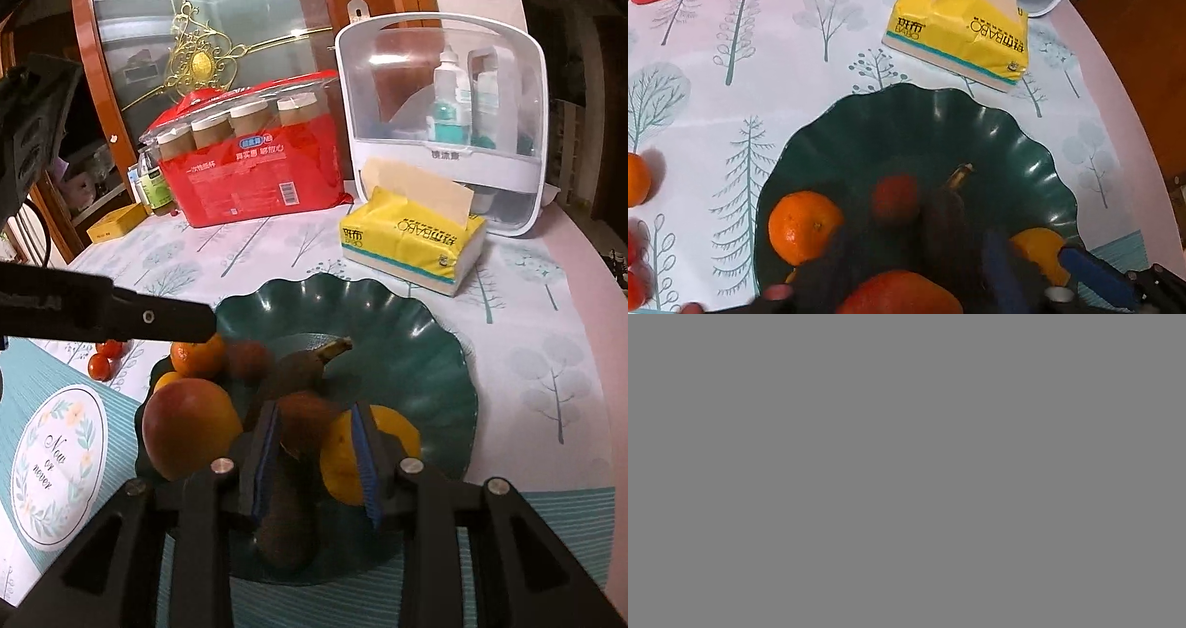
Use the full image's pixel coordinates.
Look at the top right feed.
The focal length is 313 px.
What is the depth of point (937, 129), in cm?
24.6
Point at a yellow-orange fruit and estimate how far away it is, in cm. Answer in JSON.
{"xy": [1039, 252], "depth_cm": 18.3}
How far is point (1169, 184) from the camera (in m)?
1.210
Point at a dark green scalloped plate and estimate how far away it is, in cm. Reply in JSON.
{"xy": [1018, 136], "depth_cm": 25.3}
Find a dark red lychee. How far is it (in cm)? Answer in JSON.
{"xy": [895, 197], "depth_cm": 19.7}
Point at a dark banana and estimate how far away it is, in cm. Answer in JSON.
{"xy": [948, 217], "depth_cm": 19.4}
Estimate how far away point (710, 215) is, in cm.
18.1
